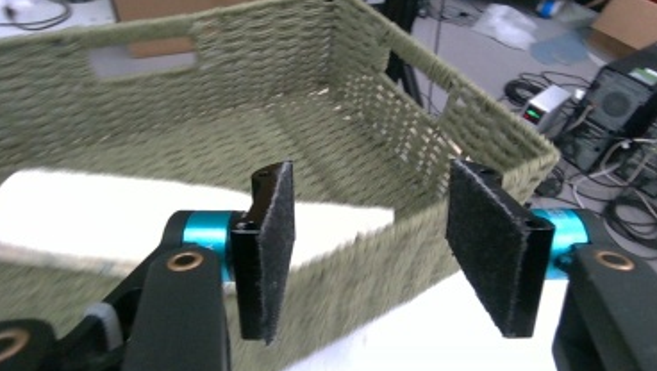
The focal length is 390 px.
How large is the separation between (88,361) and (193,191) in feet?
0.90

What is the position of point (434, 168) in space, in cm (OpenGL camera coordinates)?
(9.1, 1.5, -33.1)

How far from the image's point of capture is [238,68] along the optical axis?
372 millimetres

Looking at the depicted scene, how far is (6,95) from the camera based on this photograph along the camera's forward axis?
287 mm

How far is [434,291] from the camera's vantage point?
0.29 metres

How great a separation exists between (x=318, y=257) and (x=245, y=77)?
26.8 centimetres

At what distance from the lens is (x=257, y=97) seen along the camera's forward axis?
0.41m

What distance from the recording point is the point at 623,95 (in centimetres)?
119.1

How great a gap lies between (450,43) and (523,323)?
2152 millimetres

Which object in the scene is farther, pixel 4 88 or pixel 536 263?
pixel 4 88

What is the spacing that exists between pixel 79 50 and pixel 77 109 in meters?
0.06

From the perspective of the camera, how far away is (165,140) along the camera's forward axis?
1.202ft

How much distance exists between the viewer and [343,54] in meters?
0.39

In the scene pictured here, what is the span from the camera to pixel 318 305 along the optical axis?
19.8 cm

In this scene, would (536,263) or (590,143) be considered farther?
(590,143)

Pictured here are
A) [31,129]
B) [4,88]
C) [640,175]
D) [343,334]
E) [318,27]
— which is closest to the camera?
[343,334]

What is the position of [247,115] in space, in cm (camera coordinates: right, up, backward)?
(-8.4, 7.3, -40.2)

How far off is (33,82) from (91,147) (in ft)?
0.25

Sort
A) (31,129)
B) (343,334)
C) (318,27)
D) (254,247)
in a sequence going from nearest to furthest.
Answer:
(254,247)
(343,334)
(31,129)
(318,27)

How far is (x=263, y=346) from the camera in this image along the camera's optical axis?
20.4 cm

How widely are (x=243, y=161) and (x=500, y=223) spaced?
0.30 meters

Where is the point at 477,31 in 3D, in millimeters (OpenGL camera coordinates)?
(824, 854, -2113)

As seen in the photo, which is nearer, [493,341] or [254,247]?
[254,247]
